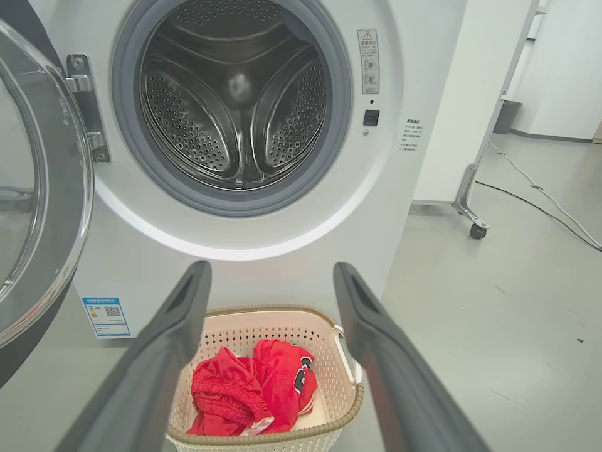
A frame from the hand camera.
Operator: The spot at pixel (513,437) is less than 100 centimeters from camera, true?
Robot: yes
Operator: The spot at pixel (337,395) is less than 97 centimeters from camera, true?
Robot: yes
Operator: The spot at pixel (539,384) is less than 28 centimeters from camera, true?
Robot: no
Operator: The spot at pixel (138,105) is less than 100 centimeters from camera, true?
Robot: yes
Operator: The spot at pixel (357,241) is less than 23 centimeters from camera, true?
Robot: no
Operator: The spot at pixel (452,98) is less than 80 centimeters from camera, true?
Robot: no
